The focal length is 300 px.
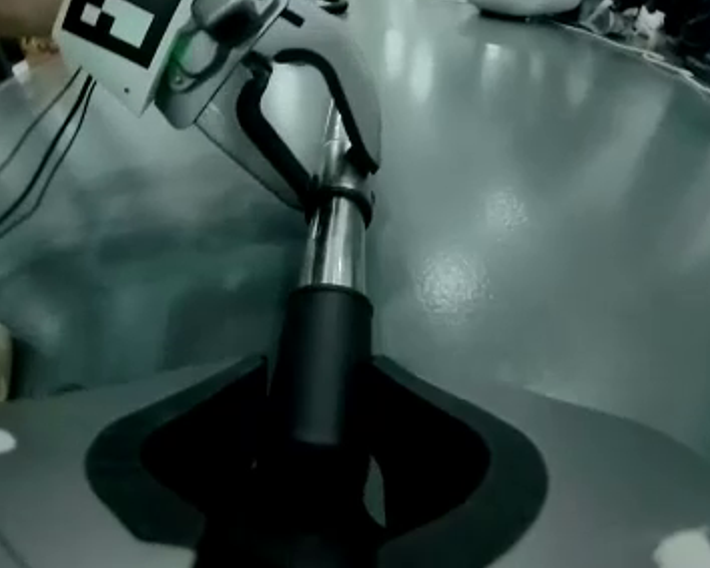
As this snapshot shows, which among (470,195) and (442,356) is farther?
(470,195)

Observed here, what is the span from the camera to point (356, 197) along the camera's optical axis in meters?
0.192

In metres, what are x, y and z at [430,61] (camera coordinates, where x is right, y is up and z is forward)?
(0.154, 0.405, 0.465)

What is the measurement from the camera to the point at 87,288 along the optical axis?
0.206 metres

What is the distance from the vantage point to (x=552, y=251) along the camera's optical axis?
0.722ft

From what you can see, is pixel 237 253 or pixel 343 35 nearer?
pixel 343 35

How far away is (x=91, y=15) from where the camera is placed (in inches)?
3.42

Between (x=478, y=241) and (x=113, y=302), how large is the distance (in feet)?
0.954

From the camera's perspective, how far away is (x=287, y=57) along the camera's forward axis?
148 mm

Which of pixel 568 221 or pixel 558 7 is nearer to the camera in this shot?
pixel 568 221

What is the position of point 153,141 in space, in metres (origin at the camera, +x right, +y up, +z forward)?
(-0.277, 0.186, 0.329)

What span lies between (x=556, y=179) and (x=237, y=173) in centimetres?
32.8

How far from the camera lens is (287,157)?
7.50 inches

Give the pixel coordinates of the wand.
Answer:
(333, 235)

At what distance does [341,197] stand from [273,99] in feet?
1.045

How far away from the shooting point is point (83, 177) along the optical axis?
292 millimetres

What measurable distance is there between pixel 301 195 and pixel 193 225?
11.7 centimetres

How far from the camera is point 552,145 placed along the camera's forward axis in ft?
0.990
